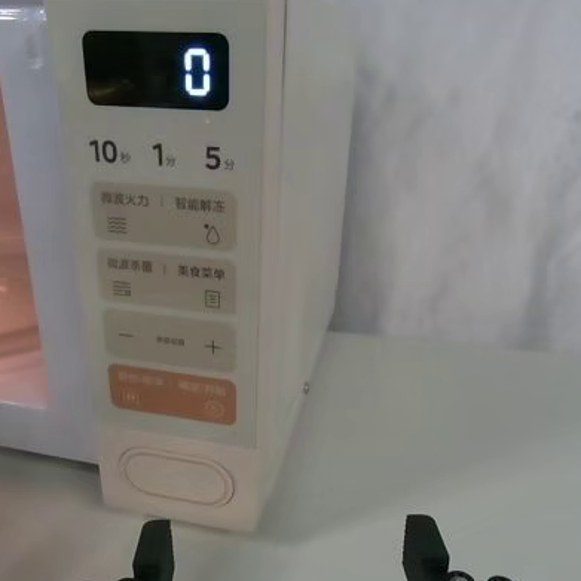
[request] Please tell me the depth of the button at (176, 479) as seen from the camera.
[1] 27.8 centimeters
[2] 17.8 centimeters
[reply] 1
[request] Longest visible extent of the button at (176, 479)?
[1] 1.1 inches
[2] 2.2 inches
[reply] 2
